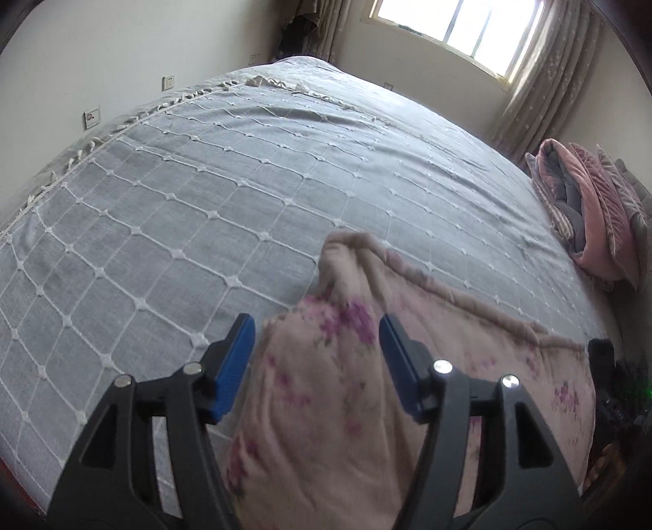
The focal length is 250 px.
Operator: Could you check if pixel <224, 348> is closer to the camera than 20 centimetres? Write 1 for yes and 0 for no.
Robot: 1
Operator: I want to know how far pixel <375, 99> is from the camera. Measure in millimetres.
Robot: 783 millimetres or so.
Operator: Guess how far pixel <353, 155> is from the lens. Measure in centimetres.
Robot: Roughly 45.3 centimetres.
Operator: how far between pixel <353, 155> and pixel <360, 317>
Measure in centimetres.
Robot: ~37.4 centimetres
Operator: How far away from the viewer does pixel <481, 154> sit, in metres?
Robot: Maybe 0.794 metres.
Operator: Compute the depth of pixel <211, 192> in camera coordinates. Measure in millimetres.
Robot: The camera is 305 millimetres from pixel <211, 192>.
